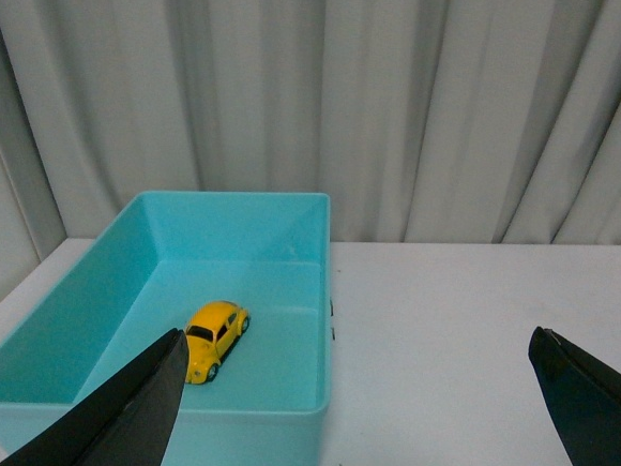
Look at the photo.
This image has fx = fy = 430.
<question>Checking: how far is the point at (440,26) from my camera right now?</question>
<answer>I'd say 48.2 centimeters.</answer>
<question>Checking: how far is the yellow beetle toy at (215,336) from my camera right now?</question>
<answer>I'd say 40.7 centimeters.</answer>
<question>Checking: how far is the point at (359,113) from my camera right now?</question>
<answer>I'd say 52.7 centimeters.</answer>
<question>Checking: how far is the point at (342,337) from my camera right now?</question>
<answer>I'd say 46.0 centimeters.</answer>
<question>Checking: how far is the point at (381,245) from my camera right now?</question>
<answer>I'd say 63.1 centimeters.</answer>
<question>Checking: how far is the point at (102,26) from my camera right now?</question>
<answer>I'd say 48.8 centimeters.</answer>
